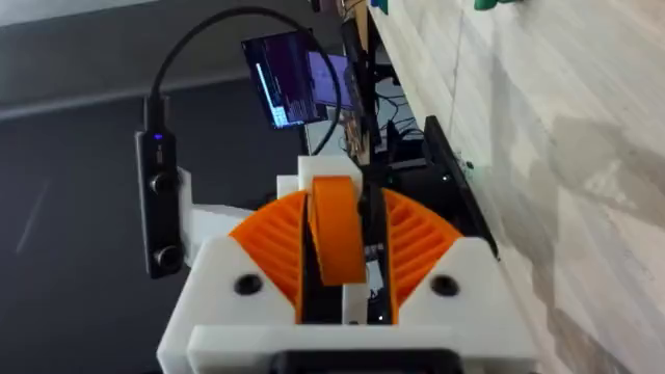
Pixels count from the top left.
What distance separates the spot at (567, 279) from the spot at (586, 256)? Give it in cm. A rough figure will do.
3
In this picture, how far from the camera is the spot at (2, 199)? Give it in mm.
2463
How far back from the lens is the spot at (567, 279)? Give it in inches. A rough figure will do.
10
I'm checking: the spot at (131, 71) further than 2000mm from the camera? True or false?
True.
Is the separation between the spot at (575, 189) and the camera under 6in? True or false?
False.
